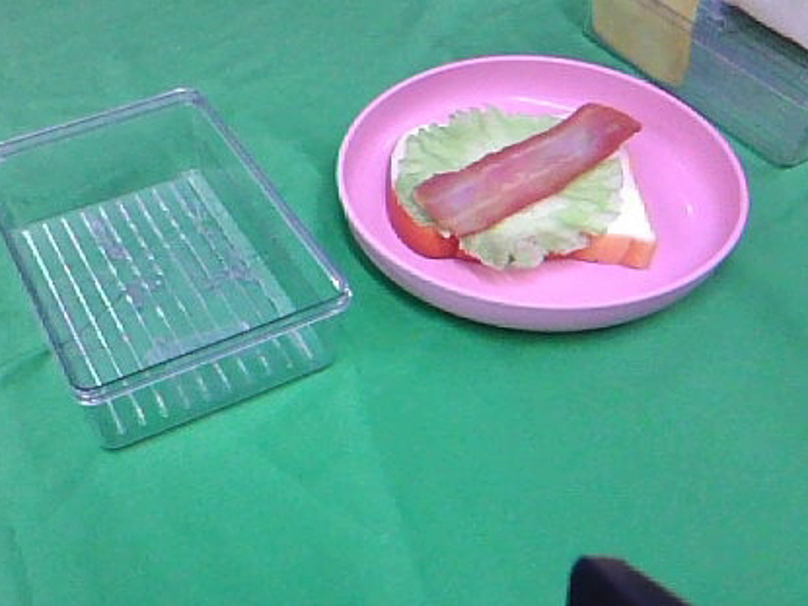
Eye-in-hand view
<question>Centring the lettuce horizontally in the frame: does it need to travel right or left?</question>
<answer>left</answer>
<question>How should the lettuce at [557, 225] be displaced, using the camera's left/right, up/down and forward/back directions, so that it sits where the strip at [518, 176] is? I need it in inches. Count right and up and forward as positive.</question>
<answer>(-0.6, +1.1, +0.5)</answer>
